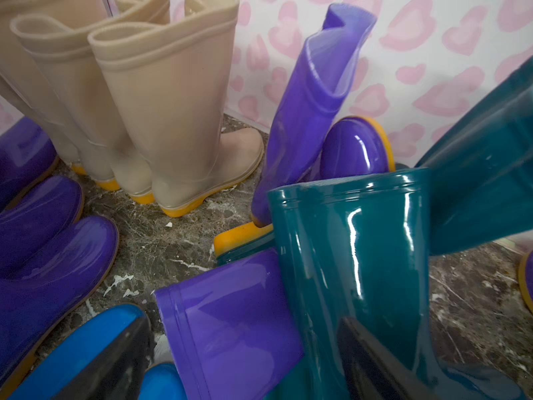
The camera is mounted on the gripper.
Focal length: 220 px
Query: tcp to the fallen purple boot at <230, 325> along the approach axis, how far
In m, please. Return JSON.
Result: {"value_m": 0.066}
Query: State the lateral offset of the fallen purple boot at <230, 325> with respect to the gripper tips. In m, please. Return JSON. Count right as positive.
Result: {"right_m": -0.012}
